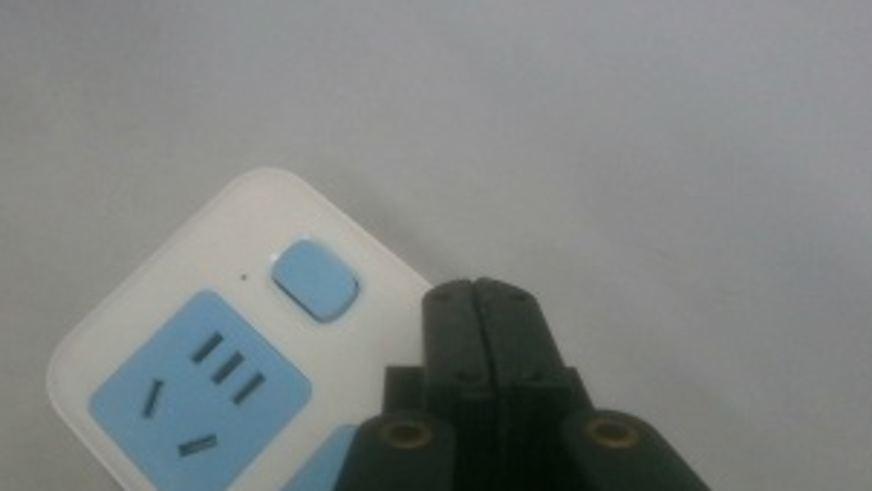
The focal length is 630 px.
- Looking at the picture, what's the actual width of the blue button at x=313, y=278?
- 0.5 in
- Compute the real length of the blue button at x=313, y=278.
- 0.7 in
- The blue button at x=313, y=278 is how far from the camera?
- 5.1 in
